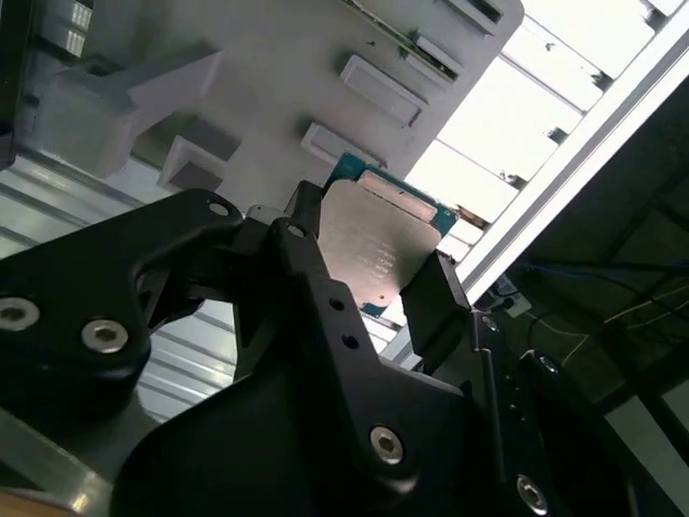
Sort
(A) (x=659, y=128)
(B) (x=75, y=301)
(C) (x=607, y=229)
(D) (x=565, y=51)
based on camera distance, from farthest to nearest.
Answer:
(C) (x=607, y=229), (A) (x=659, y=128), (D) (x=565, y=51), (B) (x=75, y=301)

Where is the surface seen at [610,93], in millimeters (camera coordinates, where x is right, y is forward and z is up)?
(172, 271, 104)

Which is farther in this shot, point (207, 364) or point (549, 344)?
point (549, 344)

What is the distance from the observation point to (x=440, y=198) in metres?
0.31

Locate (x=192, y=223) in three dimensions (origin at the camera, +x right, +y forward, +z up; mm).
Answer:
(-34, 97, 7)

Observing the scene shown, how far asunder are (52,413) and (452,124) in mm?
276

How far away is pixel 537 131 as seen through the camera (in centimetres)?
28.7

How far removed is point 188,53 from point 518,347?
1.48 meters

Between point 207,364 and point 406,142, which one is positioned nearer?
point 406,142

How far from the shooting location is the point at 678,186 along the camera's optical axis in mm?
1143

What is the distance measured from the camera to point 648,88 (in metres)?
0.27

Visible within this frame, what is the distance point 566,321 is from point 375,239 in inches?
57.01

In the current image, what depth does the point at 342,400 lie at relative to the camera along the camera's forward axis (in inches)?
2.61

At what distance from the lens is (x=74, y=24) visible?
0.851ft

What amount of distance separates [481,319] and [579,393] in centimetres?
3.0

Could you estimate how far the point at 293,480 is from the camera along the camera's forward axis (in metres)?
0.06

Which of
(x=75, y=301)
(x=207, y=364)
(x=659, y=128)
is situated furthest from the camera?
(x=659, y=128)

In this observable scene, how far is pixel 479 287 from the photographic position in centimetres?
35.3

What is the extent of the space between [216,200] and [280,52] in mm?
186

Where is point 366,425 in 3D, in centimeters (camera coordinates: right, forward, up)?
(0.4, 6.4, -2.6)

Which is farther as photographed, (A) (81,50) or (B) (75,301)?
(A) (81,50)

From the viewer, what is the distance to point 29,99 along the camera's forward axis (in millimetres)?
282

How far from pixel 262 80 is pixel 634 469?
0.26 meters
